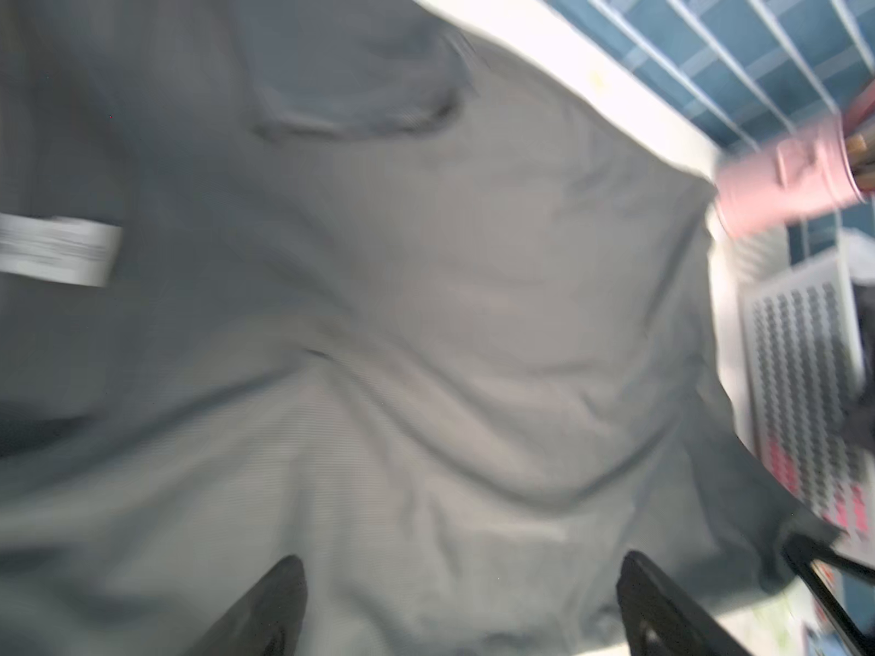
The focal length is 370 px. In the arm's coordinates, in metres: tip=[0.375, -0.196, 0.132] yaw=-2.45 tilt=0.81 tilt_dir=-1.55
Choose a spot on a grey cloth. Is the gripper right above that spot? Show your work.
Grey cloth: pixel (383, 365)
Spot straight below the gripper: (330, 488)
Gap right in the image ≈ 0.028 m
Gap up in the image ≈ 0.062 m
Image right, in the arm's axes = (cos(yaw), sin(yaw)) = (cos(-2.45), sin(-2.45)) = (-0.770, -0.638)
Image up, in the arm's axes = (-sin(yaw), cos(yaw)) = (0.638, -0.770)
Move = gap right × image right + gap up × image up = 0.028 × (-0.770, -0.638) + 0.062 × (0.638, -0.770) = (0.018, -0.066) m
Target = tip + move = (0.375, -0.196) + (0.018, -0.066) = (0.393, -0.262) m
Distance to move = √(0.018² + (-0.066)²) = 0.068 m
Lined up (within 0.02 m)? 0.068 ≥ 0.02, so no
